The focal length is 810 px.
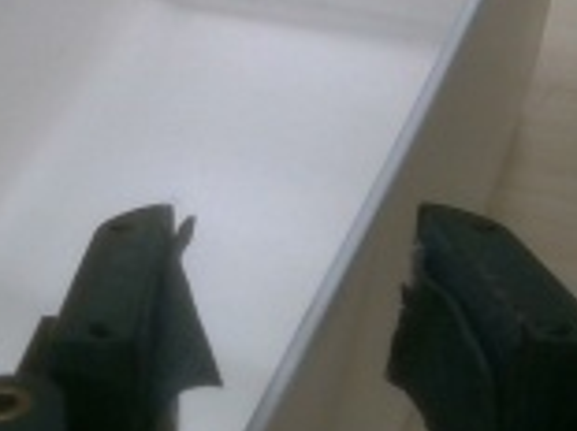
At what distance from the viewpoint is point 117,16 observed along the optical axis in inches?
12.44

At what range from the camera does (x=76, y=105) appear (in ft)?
0.988

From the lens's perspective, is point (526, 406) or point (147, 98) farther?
point (147, 98)

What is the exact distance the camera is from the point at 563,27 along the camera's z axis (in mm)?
303

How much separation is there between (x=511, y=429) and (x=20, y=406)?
0.144 feet

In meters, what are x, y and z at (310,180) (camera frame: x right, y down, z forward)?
(0.007, -0.012, 0.275)

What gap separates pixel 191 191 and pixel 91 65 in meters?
0.072

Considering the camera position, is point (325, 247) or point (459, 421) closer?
point (459, 421)

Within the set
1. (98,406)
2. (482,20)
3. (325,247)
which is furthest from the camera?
(325,247)

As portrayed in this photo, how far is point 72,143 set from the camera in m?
0.294

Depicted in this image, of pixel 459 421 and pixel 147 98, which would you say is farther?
pixel 147 98

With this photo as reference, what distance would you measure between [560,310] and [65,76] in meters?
0.255

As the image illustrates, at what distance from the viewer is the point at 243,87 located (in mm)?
300

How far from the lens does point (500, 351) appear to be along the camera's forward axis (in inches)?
3.06

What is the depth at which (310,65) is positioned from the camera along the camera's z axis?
0.302 m

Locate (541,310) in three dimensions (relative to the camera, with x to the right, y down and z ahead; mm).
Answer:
(24, 9, 78)

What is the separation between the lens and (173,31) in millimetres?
318

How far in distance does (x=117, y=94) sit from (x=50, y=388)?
0.246 meters

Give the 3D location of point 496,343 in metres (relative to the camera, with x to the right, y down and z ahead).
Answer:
(0.020, 0.012, 0.079)

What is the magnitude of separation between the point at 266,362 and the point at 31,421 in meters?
0.180

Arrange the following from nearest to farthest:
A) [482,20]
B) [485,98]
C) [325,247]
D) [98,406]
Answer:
[98,406] → [482,20] → [485,98] → [325,247]

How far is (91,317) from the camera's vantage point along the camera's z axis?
0.250 ft
